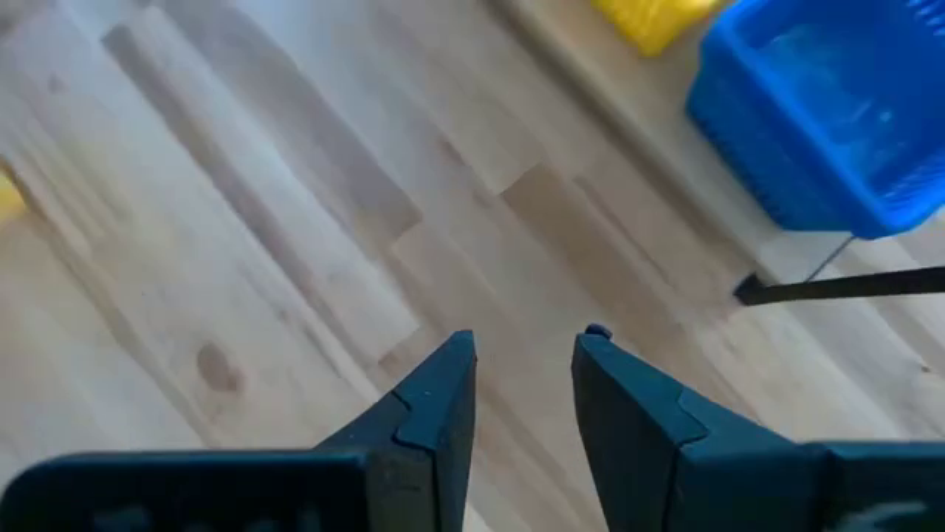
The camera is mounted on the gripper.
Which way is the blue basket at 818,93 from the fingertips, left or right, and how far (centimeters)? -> right 18.4 cm
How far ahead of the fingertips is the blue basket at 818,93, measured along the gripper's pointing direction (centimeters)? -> about 19.5 cm
